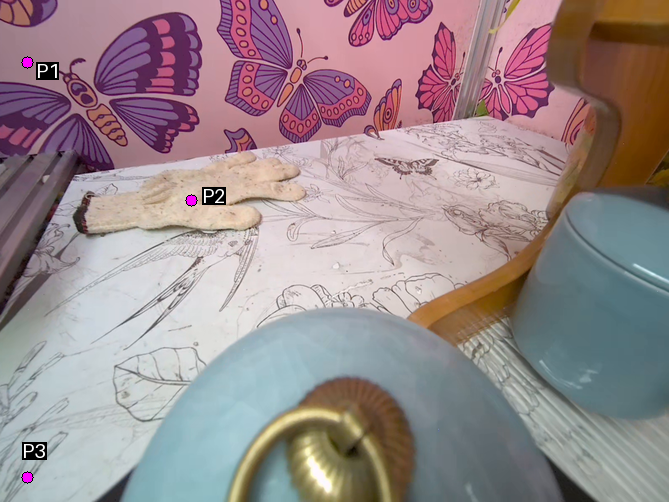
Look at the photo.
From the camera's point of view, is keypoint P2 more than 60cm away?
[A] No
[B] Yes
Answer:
[A]
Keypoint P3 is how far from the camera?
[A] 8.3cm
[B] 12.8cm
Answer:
[B]
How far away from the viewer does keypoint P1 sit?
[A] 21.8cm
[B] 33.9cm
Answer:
[B]
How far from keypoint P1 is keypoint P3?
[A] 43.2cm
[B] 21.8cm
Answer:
[A]
